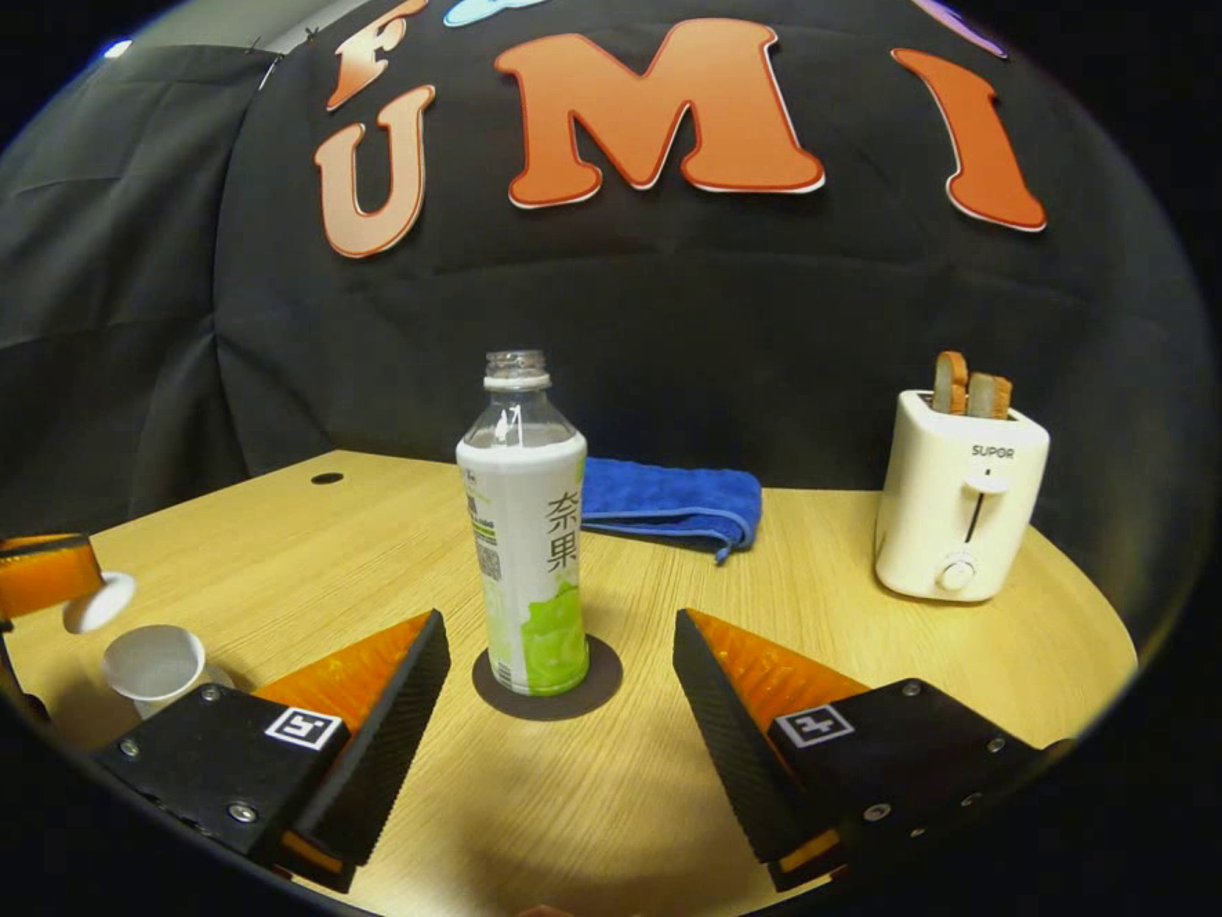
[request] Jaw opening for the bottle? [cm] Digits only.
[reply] 4.4
